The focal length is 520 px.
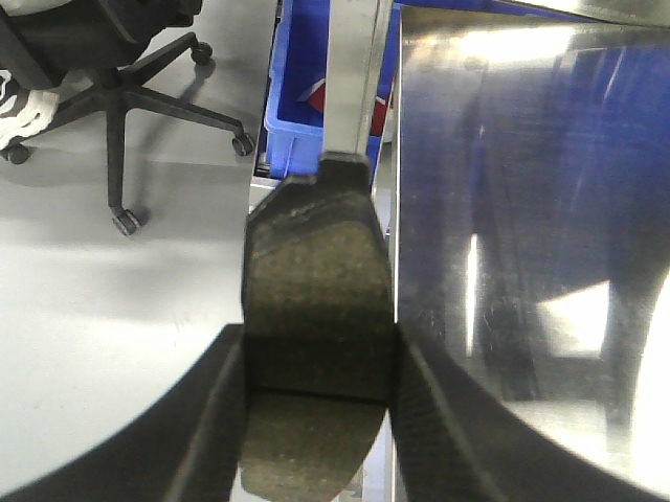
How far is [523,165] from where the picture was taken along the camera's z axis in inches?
17.24

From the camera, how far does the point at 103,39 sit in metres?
0.929

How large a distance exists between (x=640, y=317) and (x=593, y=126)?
180mm

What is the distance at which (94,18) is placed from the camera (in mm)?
908

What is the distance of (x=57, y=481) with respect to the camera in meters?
0.063

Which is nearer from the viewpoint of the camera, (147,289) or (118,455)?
(118,455)

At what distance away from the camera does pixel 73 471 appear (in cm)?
6.6

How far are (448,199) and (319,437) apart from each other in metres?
0.323

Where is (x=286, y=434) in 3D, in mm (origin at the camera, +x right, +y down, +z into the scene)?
(-9, 48, 120)

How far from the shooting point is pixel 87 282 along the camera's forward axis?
1243 mm

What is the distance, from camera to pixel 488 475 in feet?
0.209

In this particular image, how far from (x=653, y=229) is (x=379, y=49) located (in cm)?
33.1

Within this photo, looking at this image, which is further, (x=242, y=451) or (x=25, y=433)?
(x=25, y=433)

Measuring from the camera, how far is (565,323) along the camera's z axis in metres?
0.367

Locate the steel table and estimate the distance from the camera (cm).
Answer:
(522, 209), 41.5 cm

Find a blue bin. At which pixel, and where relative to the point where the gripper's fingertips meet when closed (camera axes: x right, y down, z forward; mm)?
[304, 136], offset (-32, -173, 695)

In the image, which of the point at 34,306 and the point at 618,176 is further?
the point at 34,306

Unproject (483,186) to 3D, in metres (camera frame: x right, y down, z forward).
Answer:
(0.130, -0.033, 0.426)

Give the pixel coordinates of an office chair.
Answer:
[115, 94]

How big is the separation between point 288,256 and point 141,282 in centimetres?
122.5
